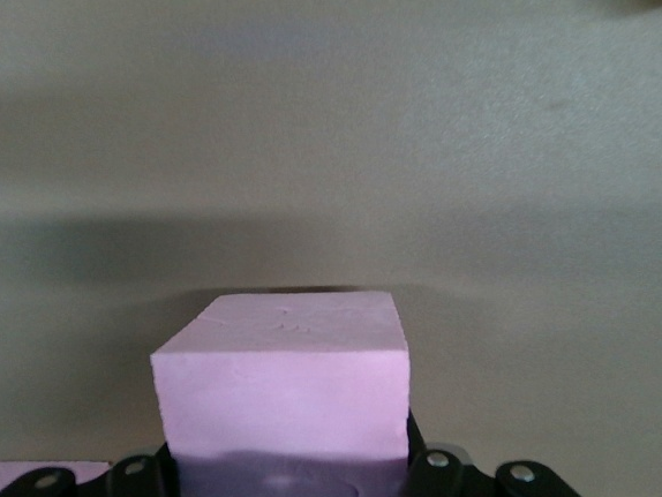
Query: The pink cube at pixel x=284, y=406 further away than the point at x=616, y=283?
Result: no
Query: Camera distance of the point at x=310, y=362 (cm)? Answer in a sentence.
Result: The point at x=310, y=362 sits 10.4 cm from the camera.
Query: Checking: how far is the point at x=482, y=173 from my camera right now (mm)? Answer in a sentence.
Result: The point at x=482, y=173 is at a depth of 186 mm.
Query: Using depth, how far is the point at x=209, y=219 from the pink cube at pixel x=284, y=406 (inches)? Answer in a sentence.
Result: The straight-line distance between the point at x=209, y=219 and the pink cube at pixel x=284, y=406 is 4.3 in.
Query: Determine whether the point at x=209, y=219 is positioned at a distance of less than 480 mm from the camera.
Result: yes
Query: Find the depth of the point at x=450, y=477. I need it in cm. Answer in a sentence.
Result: The range from the camera to the point at x=450, y=477 is 10.5 cm.
